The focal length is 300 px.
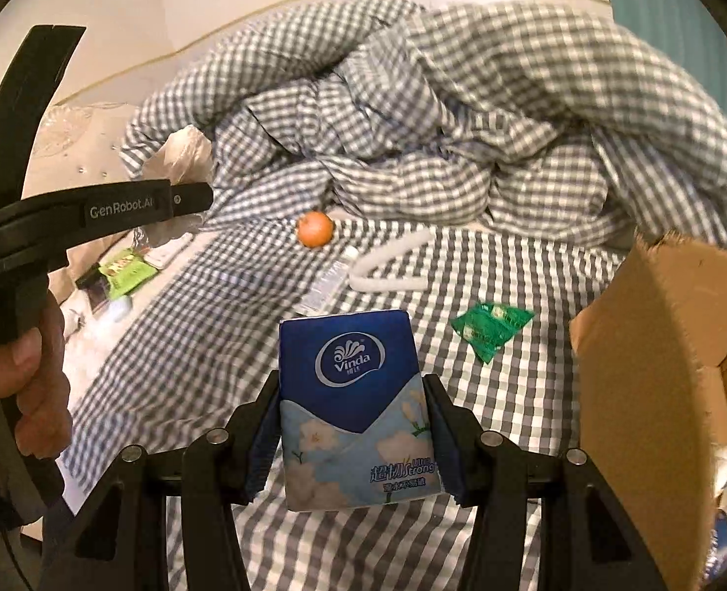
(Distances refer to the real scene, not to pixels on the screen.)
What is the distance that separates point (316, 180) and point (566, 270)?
1.285 ft

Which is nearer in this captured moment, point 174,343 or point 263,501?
point 263,501

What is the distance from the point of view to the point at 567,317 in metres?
0.285

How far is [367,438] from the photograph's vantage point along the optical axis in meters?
0.091

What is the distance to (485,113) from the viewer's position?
310 millimetres

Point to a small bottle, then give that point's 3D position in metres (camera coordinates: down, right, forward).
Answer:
[328,282], at (-0.016, -0.043, 0.377)

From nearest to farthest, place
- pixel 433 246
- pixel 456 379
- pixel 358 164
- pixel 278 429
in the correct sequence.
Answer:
pixel 278 429, pixel 456 379, pixel 433 246, pixel 358 164

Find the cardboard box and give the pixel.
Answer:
(651,364)

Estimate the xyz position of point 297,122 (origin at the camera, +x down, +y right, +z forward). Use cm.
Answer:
(-28.7, -10.7, 44.1)

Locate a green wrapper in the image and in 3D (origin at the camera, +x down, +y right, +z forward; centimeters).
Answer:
(491,328), at (3.1, 12.0, 26.7)

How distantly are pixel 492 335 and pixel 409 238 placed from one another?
0.624ft

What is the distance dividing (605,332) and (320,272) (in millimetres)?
336

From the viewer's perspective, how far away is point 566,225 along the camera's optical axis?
330 millimetres

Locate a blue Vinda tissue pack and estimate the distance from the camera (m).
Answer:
(355, 408), 0.096 m

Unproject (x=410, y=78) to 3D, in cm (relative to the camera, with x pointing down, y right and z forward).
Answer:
(-25.6, 5.7, 29.0)

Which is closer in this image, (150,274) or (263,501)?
(263,501)

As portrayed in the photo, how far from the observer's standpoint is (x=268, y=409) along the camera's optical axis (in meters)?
0.088

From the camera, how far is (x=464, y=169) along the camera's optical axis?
37.6 cm

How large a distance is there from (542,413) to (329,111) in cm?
48.1

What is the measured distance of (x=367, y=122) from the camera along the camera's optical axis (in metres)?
0.394

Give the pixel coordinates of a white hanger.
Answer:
(392,284)

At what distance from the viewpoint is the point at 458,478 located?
65mm
